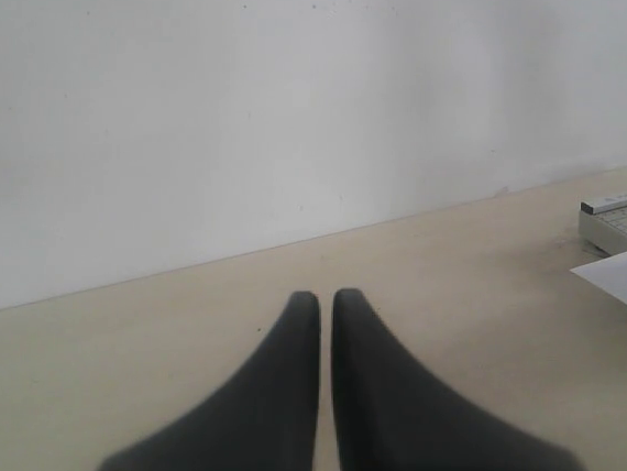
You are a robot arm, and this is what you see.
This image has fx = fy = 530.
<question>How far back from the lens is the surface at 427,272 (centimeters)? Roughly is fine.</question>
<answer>Approx. 58cm.</answer>
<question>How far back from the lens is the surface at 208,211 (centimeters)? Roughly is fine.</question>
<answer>Approx. 66cm.</answer>
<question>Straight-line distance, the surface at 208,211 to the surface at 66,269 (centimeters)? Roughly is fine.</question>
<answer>Approx. 18cm.</answer>
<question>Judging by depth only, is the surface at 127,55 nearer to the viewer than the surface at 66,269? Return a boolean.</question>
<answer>True</answer>
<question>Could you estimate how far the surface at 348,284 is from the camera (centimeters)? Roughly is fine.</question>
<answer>Approx. 59cm.</answer>
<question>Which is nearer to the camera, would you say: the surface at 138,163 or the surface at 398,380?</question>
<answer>The surface at 398,380.</answer>
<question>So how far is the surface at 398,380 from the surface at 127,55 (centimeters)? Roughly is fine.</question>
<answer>Approx. 58cm.</answer>
